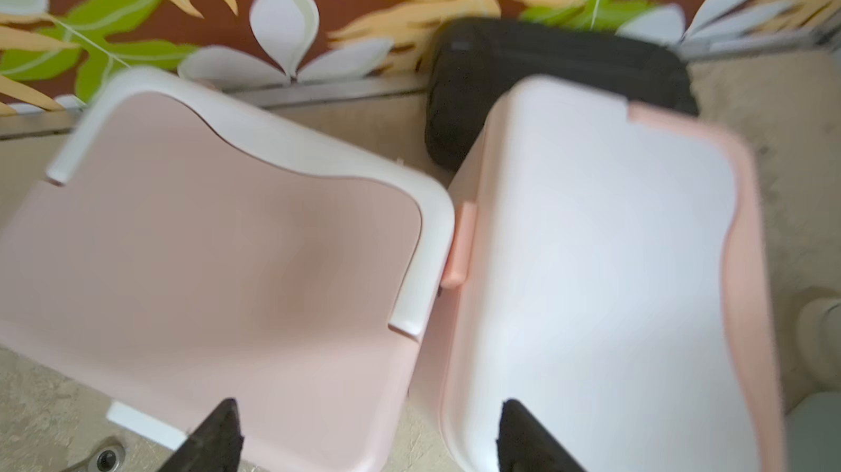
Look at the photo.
In the left-right direction, how far is the pink kit seen at (x=204, y=257) from the fingers? -> It's 79mm to the left.
How much left-right adjustment before the fingers are lined up with the white kit seen at (x=606, y=264)? -> 122mm to the right, more or less.
Given the gripper's current pointing direction, how far ahead of the fingertips is the pink kit seen at (x=204, y=257)? -> About 82mm.
Could you estimate how far the white kit seen at (x=606, y=264) is from the camera? -> It's 183mm away.
